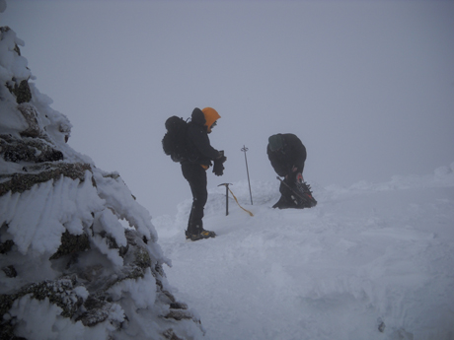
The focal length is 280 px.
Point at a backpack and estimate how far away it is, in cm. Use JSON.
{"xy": [176, 139], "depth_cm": 343.4}
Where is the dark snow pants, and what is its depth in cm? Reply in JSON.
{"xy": [197, 194], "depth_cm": 352.9}
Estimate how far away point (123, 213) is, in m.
1.517
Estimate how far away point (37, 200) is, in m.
1.210
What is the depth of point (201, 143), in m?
3.431
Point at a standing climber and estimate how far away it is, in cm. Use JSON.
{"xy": [200, 168], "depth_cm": 356.0}
